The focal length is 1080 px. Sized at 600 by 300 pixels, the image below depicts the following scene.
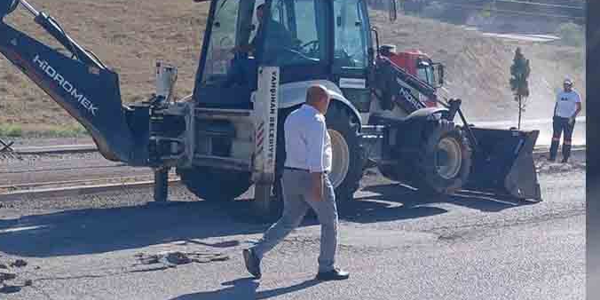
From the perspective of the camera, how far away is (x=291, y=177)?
934 cm

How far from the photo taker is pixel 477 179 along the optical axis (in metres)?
15.4

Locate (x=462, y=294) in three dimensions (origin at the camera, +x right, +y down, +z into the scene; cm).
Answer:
(130, 116, 886)

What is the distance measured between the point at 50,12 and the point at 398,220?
145ft

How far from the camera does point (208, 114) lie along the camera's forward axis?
1319 cm

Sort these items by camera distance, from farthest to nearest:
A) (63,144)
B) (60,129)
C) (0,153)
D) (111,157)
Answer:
(60,129), (63,144), (0,153), (111,157)

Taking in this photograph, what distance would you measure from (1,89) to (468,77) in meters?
27.2

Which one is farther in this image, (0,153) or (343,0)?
(0,153)

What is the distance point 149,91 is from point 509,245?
35734 millimetres

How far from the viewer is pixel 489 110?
56.0 metres

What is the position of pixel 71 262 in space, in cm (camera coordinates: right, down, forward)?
(-209, 103, 981)

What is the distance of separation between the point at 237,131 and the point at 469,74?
4829cm

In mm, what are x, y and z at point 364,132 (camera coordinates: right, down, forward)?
(816, -222, 13879)

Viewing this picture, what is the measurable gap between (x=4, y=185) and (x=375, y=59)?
6.23 meters

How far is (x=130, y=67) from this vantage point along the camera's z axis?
1940 inches

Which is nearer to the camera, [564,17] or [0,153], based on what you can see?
[0,153]

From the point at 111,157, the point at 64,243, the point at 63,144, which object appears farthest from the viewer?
the point at 63,144

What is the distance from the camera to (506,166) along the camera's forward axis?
15140 millimetres

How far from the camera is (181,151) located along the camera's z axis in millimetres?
13116

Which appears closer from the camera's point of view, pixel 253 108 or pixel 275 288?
pixel 275 288

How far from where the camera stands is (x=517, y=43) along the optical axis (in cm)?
6290

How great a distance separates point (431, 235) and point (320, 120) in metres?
3.34

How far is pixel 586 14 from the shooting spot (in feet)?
8.66
